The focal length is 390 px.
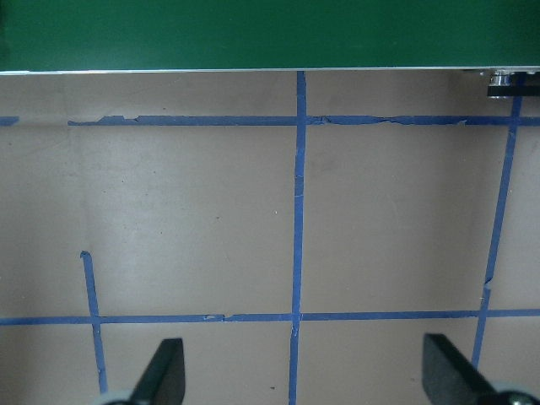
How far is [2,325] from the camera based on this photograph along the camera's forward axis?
1.564ft

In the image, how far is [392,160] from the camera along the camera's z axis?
1.446ft

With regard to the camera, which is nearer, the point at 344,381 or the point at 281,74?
the point at 281,74

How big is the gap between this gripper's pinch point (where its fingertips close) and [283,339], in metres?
0.354

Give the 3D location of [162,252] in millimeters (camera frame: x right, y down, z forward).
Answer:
(-128, 59, 459)

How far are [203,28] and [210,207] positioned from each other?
0.191 m

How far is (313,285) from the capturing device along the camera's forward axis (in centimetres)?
47.7

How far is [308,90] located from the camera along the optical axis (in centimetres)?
41.8

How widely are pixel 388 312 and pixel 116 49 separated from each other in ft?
1.368

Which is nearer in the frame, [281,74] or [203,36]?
[203,36]

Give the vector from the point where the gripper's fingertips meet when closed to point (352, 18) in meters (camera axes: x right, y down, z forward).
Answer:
(0.057, -0.216, 0.175)

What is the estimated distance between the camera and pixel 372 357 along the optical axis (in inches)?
19.94

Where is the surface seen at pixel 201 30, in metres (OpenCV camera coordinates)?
(-0.060, -0.146, 0.334)

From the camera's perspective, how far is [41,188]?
0.434 meters

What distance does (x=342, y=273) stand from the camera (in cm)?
47.4

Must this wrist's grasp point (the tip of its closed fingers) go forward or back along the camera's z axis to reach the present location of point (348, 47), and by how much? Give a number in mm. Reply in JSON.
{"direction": "forward", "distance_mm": 179}

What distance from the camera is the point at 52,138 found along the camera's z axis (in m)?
0.420

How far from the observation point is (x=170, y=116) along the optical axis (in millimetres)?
419

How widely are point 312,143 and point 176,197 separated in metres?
0.164

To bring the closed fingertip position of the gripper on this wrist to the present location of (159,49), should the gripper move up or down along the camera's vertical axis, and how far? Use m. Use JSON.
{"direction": "up", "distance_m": 0.189}

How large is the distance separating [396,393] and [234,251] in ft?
0.962

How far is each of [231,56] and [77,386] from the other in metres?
0.452

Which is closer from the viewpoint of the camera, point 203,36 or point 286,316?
point 203,36

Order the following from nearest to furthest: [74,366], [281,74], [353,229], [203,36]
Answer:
[203,36] < [281,74] < [353,229] < [74,366]

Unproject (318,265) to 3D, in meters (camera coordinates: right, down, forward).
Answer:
(0.056, 0.075, 0.470)

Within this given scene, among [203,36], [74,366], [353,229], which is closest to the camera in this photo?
[203,36]

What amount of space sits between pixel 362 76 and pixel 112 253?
0.344 meters
